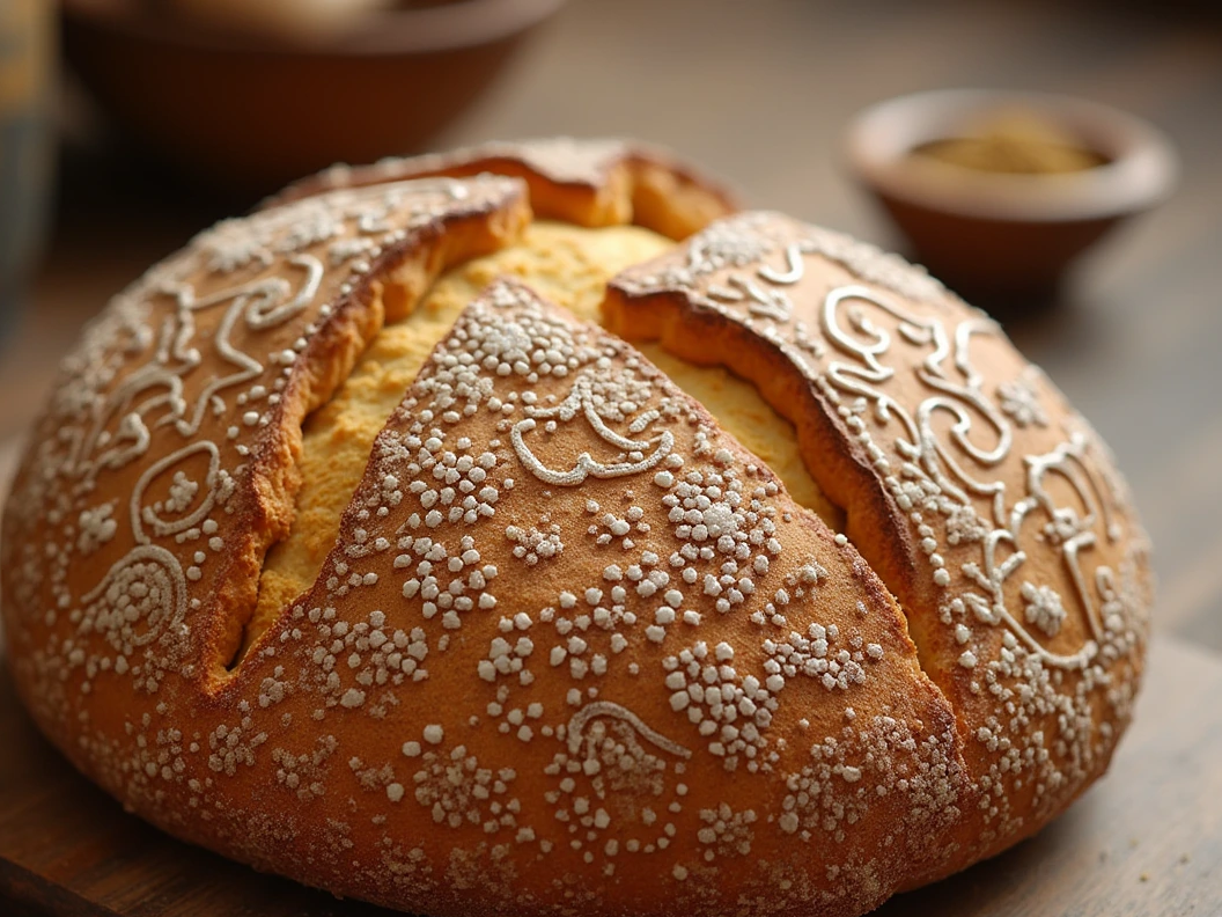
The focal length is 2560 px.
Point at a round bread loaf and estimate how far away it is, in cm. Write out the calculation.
Location: (568, 552)
Opposite edges: (9, 494), (1143, 610)
Size in pixels = √((1143 - 9)² + (610 - 494)²) = 1140 px
True size ≈ 19.2 cm
Depth = focal length × true size / size in pixels = 2560 × 19.2 / 1140 = 43.1 cm
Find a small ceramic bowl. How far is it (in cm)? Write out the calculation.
Location: (1005, 206)
Opposite edges: (856, 176), (1169, 192)
Size in pixels = √((1169 - 856)² + (192 - 176)²) = 313 px
True size ≈ 8.8 cm
Depth = focal length × true size / size in pixels = 2560 × 8.8 / 313 = 72.0 cm
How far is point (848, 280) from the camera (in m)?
0.469
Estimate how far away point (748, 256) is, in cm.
46.1
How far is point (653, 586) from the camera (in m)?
0.413
